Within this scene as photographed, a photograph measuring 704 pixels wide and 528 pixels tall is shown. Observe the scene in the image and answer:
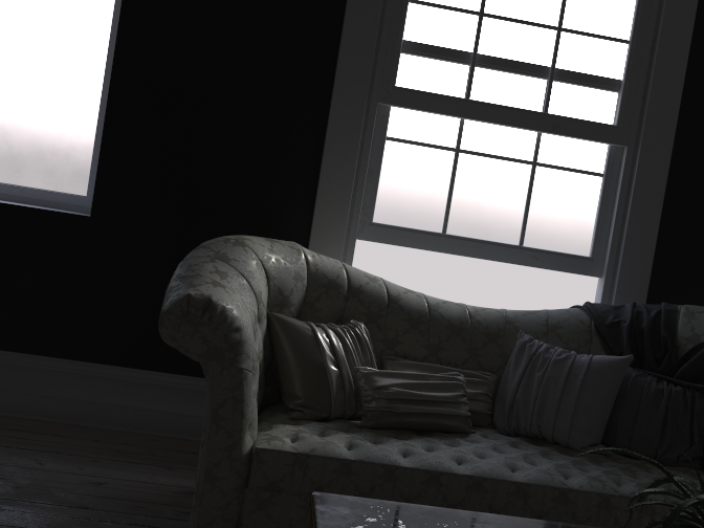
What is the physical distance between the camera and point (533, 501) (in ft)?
11.2

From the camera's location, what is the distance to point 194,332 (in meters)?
3.28

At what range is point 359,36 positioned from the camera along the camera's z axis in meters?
4.77

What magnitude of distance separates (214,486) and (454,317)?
5.09 feet

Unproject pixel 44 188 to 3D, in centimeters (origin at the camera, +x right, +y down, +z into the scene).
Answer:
(-169, -42, 517)

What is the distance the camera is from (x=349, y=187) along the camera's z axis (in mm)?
4812

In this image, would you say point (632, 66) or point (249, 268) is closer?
point (249, 268)

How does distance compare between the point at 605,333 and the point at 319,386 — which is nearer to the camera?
the point at 319,386

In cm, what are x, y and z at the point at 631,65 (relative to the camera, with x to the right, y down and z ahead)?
(149, -106, 491)

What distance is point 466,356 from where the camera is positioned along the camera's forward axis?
4324 mm

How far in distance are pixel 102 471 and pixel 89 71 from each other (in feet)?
7.32

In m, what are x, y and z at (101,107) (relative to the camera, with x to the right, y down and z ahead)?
(-1.37, -0.85, 5.12)

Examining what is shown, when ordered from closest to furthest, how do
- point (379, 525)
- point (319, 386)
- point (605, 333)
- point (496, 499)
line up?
point (379, 525), point (496, 499), point (319, 386), point (605, 333)

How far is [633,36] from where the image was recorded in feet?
16.1

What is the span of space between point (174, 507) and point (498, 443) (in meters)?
1.36

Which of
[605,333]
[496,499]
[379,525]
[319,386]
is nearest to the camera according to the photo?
[379,525]

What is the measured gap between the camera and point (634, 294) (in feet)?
16.2

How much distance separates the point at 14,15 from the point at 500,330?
123 inches

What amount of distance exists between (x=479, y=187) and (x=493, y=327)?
0.91 m

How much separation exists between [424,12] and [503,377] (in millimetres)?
1959

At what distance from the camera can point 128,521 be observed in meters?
3.60

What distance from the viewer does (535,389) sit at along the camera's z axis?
4.06 metres
